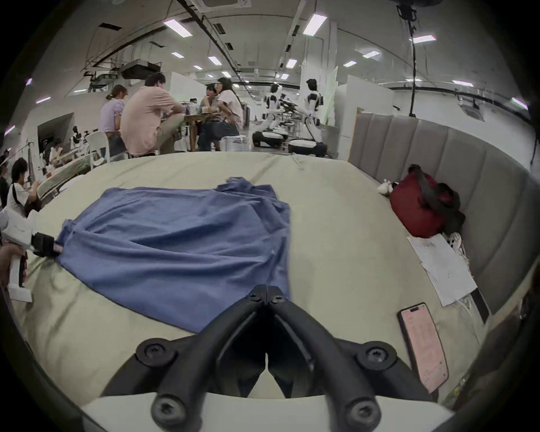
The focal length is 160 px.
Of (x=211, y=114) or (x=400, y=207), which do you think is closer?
(x=400, y=207)

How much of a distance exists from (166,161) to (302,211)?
748 mm

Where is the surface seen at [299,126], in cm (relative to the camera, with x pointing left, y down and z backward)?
(-68.0, -205.7, -327.5)

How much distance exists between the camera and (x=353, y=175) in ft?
2.223

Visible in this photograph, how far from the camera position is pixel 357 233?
323mm

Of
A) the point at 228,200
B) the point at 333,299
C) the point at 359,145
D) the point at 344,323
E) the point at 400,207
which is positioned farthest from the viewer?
the point at 359,145

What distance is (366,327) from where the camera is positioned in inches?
6.05

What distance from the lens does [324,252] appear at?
271mm

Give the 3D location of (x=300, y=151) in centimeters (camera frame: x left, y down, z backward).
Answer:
(-53.7, -113.3, -262.3)

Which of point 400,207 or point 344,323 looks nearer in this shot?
point 344,323

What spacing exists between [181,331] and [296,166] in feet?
2.279

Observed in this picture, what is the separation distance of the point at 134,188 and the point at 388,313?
719mm

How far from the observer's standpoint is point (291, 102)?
2.184m

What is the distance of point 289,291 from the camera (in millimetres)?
202

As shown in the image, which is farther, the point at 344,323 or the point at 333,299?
the point at 333,299

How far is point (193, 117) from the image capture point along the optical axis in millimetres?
1509

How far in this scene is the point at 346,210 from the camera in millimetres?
399

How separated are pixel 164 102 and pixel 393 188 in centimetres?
173.0

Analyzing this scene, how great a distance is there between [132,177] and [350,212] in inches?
32.59

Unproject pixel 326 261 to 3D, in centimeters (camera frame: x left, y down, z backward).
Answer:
(-9.6, 7.6, -25.4)

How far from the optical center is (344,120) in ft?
7.657

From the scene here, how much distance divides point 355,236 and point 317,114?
2.862 m

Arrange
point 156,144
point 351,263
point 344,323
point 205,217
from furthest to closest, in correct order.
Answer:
point 156,144
point 205,217
point 351,263
point 344,323
